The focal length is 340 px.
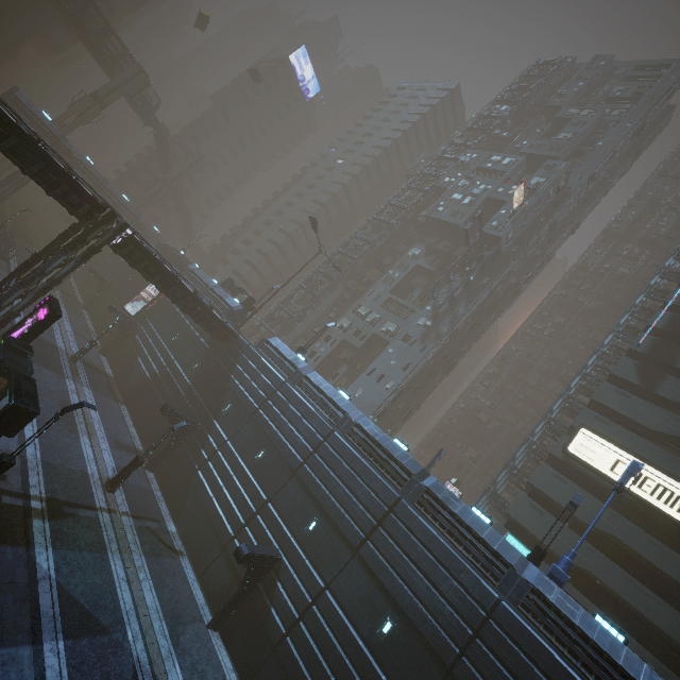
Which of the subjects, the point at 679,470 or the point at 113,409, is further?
the point at 113,409

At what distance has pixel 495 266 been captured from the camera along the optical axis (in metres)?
42.9

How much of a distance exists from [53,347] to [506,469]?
41.9 meters

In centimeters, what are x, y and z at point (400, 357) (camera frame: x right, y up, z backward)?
(716, -209, -4056)

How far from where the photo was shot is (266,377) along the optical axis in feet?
90.1

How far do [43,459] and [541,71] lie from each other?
85043mm

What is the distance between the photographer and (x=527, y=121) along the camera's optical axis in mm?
57031

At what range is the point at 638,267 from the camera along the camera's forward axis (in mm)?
62344

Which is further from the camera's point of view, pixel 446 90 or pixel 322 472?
pixel 446 90

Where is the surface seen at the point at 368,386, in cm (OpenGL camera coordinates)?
(331, -543, -3994)

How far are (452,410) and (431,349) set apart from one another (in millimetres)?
24232

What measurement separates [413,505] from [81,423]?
23.0m

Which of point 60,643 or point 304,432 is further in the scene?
point 304,432

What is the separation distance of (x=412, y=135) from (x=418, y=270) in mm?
40171

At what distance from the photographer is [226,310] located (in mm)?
34469

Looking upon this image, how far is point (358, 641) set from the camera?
16.0m

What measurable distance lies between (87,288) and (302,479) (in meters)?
46.7

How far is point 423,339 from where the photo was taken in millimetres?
40781

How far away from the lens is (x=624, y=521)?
23703 millimetres

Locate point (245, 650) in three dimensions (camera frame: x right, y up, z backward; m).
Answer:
(-4.87, -16.10, -17.61)

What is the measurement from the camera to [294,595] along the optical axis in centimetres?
1802

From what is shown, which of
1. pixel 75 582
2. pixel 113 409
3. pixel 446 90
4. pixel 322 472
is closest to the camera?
pixel 75 582

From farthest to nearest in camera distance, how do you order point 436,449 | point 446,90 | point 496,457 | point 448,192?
point 446,90
point 436,449
point 496,457
point 448,192
